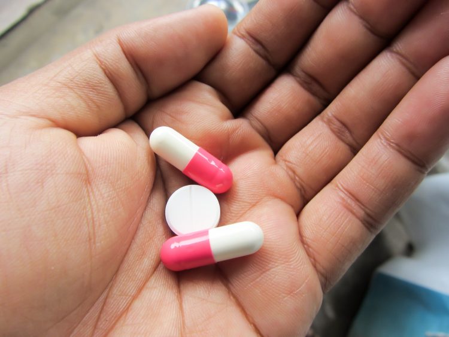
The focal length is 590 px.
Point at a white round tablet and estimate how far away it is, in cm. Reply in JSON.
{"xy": [192, 210], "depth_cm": 12.2}
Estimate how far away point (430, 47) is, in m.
0.122
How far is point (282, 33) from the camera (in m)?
0.133
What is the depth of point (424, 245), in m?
0.164
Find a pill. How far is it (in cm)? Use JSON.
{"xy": [211, 245], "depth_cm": 11.3}
